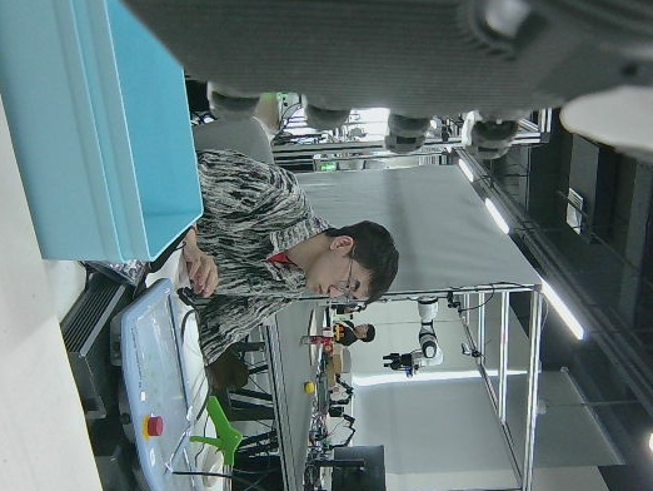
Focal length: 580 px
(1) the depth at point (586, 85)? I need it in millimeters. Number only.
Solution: 99
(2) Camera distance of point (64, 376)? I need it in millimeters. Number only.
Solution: 702
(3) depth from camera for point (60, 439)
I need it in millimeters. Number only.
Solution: 685
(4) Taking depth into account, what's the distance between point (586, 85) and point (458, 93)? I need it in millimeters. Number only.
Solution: 24
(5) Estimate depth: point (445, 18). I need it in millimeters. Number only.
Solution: 91
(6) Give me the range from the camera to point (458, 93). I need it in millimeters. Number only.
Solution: 114
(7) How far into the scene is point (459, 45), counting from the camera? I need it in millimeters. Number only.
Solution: 98
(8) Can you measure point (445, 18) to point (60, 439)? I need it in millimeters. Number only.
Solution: 728
